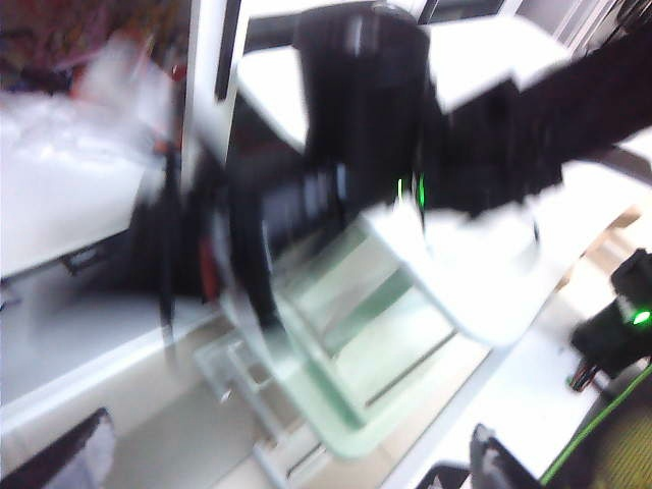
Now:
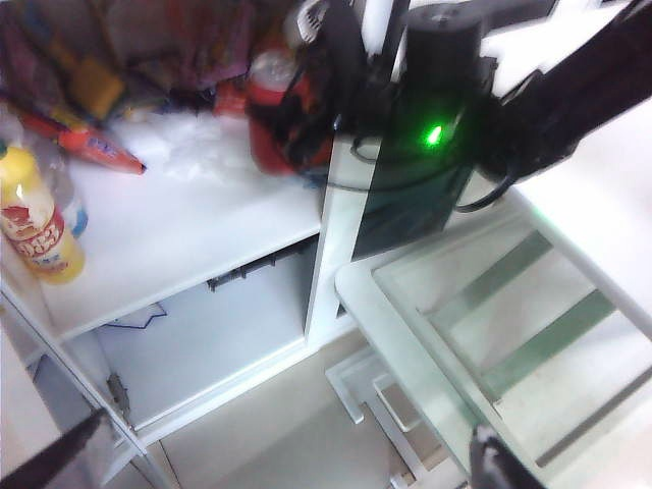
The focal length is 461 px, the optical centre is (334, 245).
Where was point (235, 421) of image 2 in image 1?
[97, 407]
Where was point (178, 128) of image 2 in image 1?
[31, 109]
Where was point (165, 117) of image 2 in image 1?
[17, 97]
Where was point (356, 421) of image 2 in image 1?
[222, 397]
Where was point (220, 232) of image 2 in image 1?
[74, 211]
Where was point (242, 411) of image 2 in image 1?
[104, 397]
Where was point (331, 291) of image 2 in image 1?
hidden
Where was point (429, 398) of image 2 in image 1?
[278, 358]
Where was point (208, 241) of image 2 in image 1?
[60, 219]
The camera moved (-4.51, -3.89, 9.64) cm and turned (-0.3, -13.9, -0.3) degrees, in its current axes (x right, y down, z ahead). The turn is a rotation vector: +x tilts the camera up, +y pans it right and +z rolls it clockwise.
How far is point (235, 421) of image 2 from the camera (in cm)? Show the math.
In image 1: (97, 407)
Lens distortion: small
With the camera's turn undone = (97, 407) rotated by (0.3, 13.9, 0.3) degrees = (224, 390)
Parallax in y = 390 - 421 = -31 px
Pixels from centre = 390 - 245 = 145 px
Depth = (focal length * move down - pixels from centre * move ahead) / parallax = (461 * (-3.89) - 145 * 9.64) / (-31) = (-1793.29 - 1397.8) / (-31) = -3191.09 / (-31) = 102.9 cm
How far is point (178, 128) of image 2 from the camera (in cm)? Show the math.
In image 1: (31, 109)
Lens distortion: small
With the camera's turn undone = (31, 109) rotated by (0.3, 13.9, 0.3) degrees = (172, 121)
Parallax in y = 121 - 128 = -7 px, too small to triangulate
Estimated depth: about 77.8 cm
